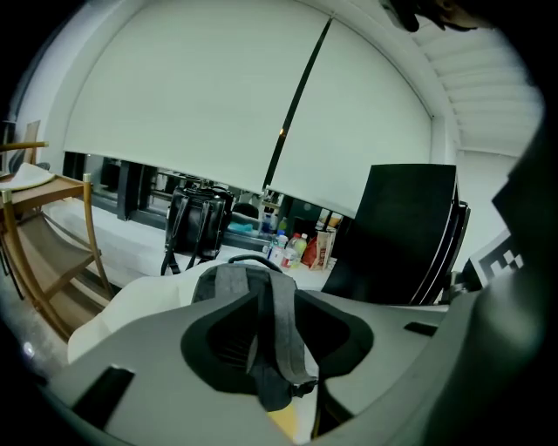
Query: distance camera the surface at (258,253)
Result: 787 mm
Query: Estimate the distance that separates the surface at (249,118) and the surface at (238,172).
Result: 269 mm
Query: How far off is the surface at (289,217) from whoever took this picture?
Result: 1282 mm
